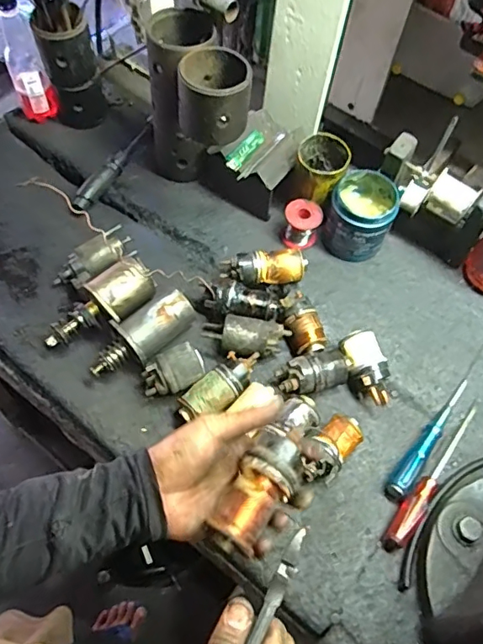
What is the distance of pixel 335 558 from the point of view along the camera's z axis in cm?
57.0

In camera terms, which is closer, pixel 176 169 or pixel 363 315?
pixel 363 315

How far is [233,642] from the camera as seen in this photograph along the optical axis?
336mm

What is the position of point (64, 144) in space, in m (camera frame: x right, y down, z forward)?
(-0.319, -0.320, 0.917)

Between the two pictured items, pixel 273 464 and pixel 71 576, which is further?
pixel 71 576

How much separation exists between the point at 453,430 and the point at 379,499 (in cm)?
14.1

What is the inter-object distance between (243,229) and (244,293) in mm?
153

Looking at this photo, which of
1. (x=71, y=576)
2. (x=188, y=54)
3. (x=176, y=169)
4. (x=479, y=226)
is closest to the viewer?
(x=188, y=54)

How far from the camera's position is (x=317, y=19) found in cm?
87.0

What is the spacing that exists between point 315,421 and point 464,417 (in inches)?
8.48

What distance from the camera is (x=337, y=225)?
0.73 m

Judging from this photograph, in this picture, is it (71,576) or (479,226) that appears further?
(71,576)

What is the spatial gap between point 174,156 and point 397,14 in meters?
0.65

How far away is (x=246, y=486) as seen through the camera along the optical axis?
0.41m

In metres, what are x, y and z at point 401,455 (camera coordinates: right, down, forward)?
(0.199, 0.166, 0.634)

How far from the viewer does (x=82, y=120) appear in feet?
2.90

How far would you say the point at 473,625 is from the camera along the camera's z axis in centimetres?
44.5

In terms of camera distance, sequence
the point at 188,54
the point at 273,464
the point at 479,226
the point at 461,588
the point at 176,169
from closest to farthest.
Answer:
the point at 273,464 → the point at 461,588 → the point at 188,54 → the point at 479,226 → the point at 176,169

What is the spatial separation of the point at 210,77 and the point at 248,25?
185.8 centimetres

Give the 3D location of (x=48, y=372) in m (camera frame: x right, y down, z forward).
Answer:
(-0.256, 0.066, 0.676)

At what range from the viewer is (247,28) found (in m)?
2.27

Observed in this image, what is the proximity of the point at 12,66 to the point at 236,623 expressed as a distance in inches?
34.53

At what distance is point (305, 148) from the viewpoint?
2.478 feet
